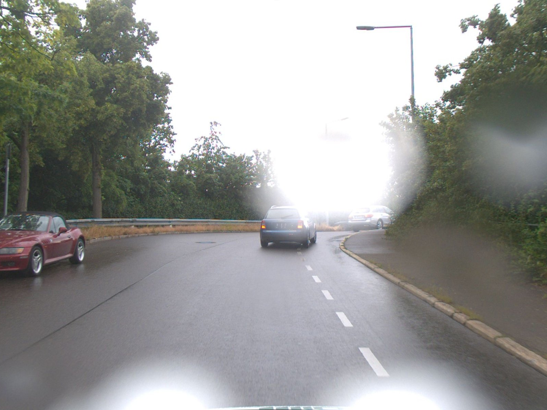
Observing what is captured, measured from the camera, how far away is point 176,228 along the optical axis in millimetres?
29777

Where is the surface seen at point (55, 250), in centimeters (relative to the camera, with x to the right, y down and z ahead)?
(-490, 99, 1242)

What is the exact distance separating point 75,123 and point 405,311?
1423 cm

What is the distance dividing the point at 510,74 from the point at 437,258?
17.0 feet

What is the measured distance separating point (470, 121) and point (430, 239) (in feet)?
19.1

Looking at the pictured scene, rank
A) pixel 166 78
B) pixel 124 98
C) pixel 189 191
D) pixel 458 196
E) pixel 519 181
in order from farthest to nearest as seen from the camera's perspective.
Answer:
pixel 189 191
pixel 166 78
pixel 124 98
pixel 458 196
pixel 519 181

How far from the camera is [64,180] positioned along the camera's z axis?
26455 millimetres

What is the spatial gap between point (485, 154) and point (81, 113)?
14906 millimetres

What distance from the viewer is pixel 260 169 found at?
4209 cm

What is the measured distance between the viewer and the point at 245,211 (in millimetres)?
40460

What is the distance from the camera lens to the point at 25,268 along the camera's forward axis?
11.3 meters

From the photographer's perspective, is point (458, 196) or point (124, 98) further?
point (124, 98)

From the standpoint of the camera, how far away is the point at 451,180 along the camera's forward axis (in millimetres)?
15671

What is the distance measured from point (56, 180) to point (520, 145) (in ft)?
69.4

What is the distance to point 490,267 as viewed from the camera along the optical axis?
12031 mm

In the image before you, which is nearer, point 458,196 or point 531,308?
point 531,308

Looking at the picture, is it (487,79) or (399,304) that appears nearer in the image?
(399,304)

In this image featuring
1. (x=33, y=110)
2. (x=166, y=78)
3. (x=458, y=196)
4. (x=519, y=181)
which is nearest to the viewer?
(x=519, y=181)

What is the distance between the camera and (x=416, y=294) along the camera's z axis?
9.36 metres

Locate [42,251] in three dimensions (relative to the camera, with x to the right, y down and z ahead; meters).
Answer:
(-4.96, 0.96, 11.88)

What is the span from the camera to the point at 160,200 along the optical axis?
33646mm

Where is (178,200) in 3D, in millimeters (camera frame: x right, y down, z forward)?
(-6072, -267, 35423)

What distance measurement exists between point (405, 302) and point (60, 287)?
20.2 ft
